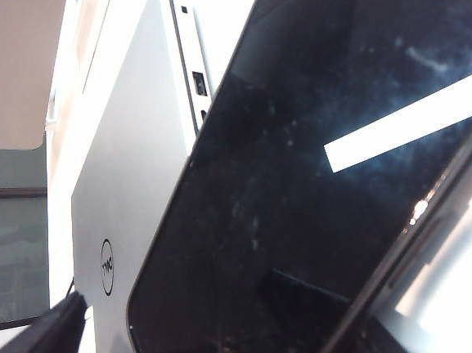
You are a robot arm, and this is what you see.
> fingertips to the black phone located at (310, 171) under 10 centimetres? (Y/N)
Y
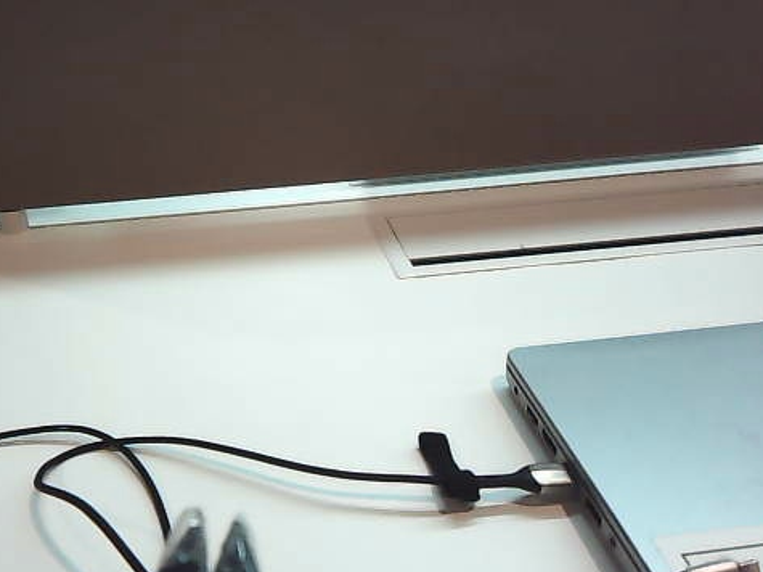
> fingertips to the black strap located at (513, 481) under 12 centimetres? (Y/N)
N
